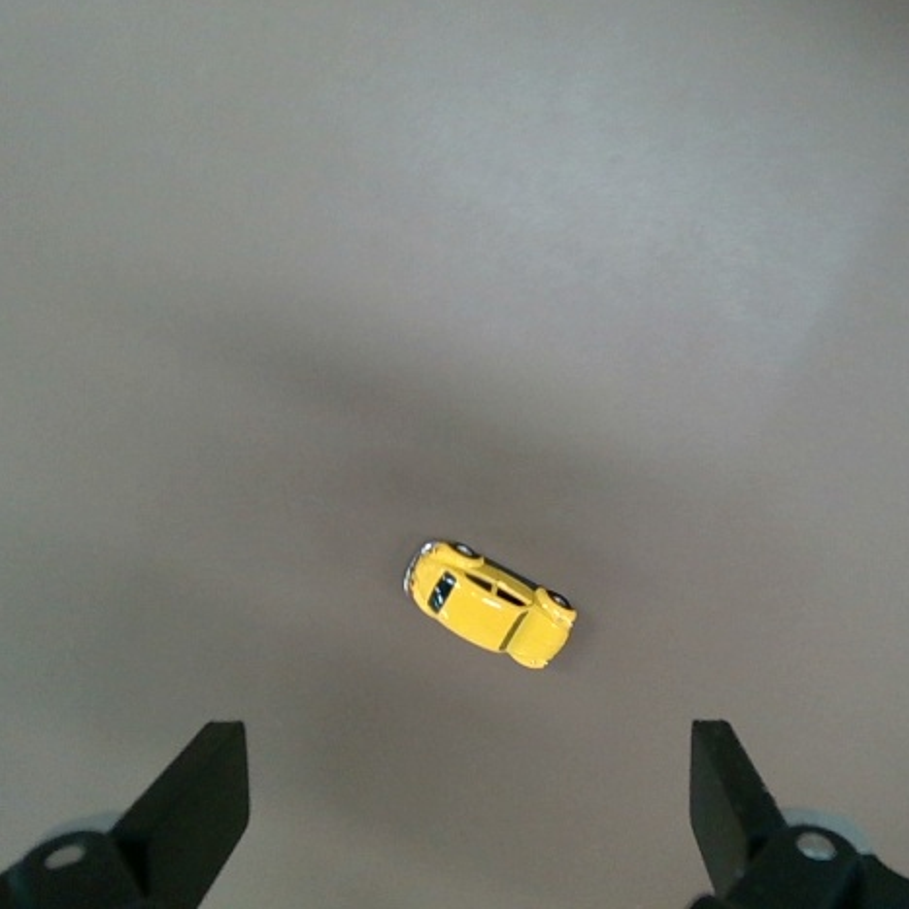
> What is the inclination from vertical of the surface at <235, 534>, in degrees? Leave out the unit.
90
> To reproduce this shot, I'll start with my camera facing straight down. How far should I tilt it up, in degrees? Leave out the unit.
15
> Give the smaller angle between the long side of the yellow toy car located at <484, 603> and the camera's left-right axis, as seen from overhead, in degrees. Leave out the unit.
30
